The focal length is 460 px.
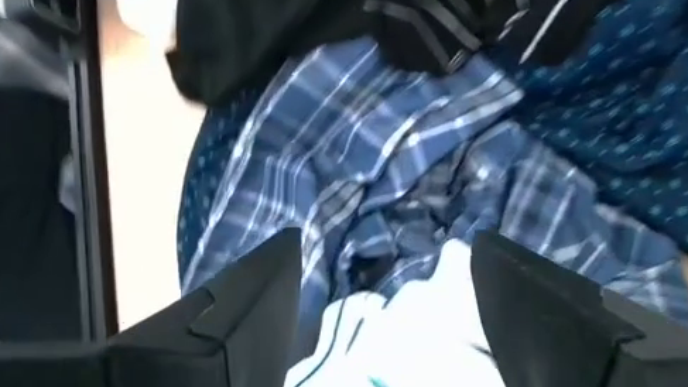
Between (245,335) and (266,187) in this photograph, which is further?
(266,187)

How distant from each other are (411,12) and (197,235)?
21.0cm

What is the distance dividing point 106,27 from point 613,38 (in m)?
0.376

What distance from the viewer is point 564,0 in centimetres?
21.8

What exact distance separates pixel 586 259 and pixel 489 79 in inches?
4.31

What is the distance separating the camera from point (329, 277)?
264 mm

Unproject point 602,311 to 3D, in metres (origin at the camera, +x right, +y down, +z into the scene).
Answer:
(0.037, 0.017, 0.066)

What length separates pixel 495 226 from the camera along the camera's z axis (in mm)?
228

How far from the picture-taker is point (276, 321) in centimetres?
8.0

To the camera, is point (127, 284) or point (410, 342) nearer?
point (410, 342)

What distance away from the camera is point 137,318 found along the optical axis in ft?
1.177

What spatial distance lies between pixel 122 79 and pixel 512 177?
1.037 feet

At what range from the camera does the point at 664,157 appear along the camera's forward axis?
0.239m

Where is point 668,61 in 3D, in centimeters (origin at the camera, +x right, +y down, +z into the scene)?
(16.2, -6.6, 22.4)

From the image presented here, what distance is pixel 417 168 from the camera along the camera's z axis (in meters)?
0.267

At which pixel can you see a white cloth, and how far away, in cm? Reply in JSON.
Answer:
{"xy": [392, 349], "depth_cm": 23.0}

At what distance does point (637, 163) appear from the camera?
0.794ft

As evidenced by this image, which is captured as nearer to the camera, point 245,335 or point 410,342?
point 245,335
